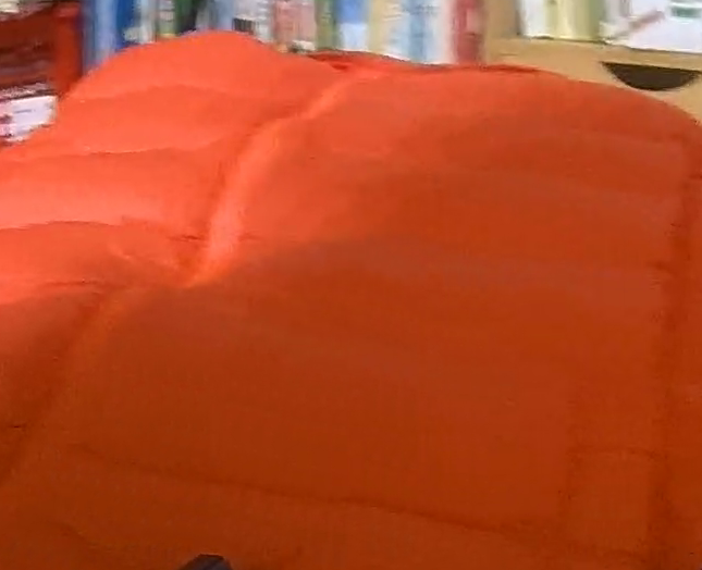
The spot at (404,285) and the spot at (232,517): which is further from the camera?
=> The spot at (404,285).
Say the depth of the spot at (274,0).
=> 0.671 metres.
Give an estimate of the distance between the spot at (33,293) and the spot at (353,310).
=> 0.122 metres.
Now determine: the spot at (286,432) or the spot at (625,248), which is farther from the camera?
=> The spot at (625,248).
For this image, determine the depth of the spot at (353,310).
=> 0.227 metres.
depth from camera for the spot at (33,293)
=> 0.274 metres.
